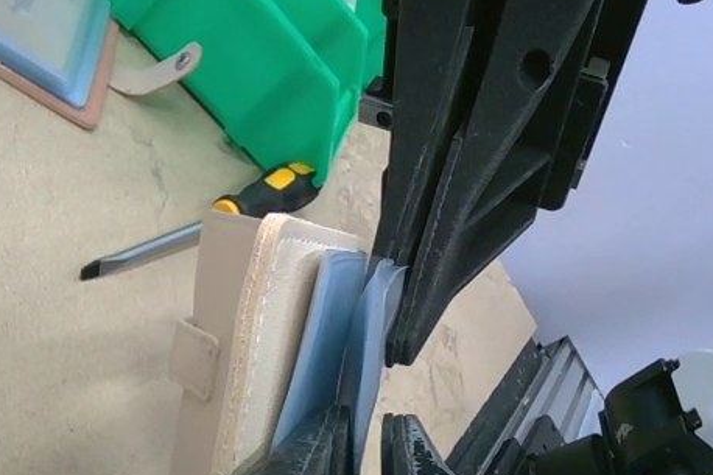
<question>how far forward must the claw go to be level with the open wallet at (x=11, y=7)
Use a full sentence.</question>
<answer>The axial distance from the jaws to the open wallet at (x=11, y=7) is 231 millimetres.</answer>
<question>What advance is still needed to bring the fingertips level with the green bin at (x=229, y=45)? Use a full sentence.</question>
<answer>The fingertips would draw even with the green bin at (x=229, y=45) after a forward move of 290 millimetres.</answer>
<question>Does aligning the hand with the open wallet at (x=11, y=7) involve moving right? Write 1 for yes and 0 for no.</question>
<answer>0</answer>
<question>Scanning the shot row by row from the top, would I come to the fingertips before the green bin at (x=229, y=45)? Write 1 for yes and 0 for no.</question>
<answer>0.</answer>
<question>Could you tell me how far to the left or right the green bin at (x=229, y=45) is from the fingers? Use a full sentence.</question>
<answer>Lining my fingers up with the green bin at (x=229, y=45) takes a sideways move of 90 millimetres to the left.</answer>
